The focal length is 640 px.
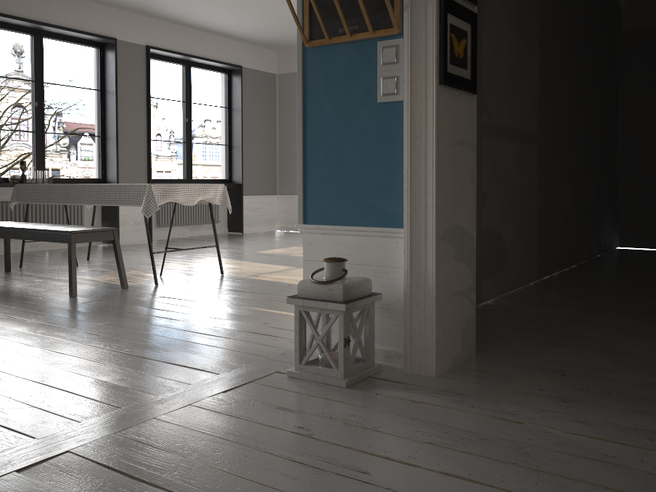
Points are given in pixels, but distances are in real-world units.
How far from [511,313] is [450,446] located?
6.80 ft

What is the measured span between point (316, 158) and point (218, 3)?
561 cm

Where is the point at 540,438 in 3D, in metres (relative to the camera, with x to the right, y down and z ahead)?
(0.65, 0.59, 2.00)

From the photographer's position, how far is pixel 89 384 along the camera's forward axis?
257 cm

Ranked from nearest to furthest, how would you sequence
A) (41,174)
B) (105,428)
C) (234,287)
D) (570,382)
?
(105,428) → (570,382) → (234,287) → (41,174)

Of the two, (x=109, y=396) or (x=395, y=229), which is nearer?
(x=109, y=396)

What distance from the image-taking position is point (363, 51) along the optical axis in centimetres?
272

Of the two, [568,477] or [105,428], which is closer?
[568,477]

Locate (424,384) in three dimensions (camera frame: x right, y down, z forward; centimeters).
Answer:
(38, 54, 253)

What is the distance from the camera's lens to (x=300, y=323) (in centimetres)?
263

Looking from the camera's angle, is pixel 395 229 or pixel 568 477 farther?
pixel 395 229

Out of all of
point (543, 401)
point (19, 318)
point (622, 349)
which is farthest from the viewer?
point (19, 318)

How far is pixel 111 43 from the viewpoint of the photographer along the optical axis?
804cm

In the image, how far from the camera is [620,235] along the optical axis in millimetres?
7754

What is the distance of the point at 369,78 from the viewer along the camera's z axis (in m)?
2.71

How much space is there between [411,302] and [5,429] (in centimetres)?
151

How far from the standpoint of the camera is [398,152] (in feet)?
8.75

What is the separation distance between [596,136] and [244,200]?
17.9 ft

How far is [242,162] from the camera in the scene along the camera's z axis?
1001 cm

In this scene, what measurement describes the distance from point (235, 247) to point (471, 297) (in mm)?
5340

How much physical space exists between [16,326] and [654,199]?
271 inches

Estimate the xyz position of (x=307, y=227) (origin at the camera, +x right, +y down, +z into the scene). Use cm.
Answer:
(-9, -9, 294)

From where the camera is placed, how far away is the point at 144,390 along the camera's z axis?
250 cm
